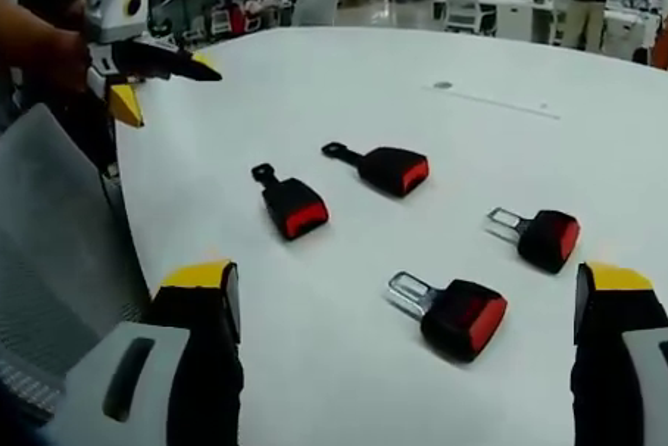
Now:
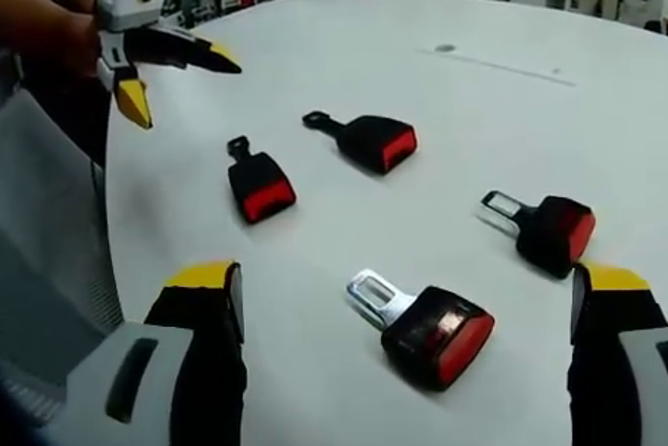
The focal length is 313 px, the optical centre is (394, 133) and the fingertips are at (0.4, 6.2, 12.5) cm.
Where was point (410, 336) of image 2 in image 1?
[445, 316]
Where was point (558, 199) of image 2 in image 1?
[549, 212]
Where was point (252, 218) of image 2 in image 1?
[290, 235]
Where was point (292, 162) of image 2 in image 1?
[320, 187]
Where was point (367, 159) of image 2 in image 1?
[387, 184]
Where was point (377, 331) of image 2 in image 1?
[413, 320]
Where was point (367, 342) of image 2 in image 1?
[404, 328]
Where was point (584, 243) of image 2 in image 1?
[572, 246]
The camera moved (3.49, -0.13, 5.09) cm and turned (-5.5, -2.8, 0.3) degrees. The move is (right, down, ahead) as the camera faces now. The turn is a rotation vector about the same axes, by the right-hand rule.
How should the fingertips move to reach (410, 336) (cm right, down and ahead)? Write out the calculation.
Same point in image 1: (445, 316)
Lens distortion: large, but it has little effect on this depth
With the camera's turn undone = (445, 316) rotated by (5.5, 2.8, -0.3) degrees = (459, 279)
Disparity in y = 279 − 336 = -57 px
Pixels from centre = 279 − 133 = 146 px
Depth = (focal length × move down − pixels from centre × move ahead) ÷ disparity = (313 × (-0.13) − 146 × 5.09) ÷ (-57) = (-40.69 − 743.14) ÷ (-57) = -783.83 ÷ (-57) = 13.8 cm
Right of the camera ≈ 0.9 cm
Down from the camera ≈ 10.6 cm
From the fingertips = (right, down, depth) − fingertips = (0.9, 10.6, 13.8) − (0.4, 6.2, 12.5) = (0.5, 4.4, 1.3) cm
Between the fingers? no
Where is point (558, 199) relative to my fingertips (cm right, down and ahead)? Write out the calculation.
Same point in image 1: (549, 212)
Lens distortion: too large to triangulate
Depth ≈ 20.2 cm
Right of the camera ≈ 11.9 cm
Down from the camera ≈ 4.8 cm
From the fingertips = (right, down, depth) − fingertips = (11.9, 4.8, 20.2) − (0.4, 6.2, 12.5) = (11.5, -1.4, 7.7) cm
Between the fingers? no
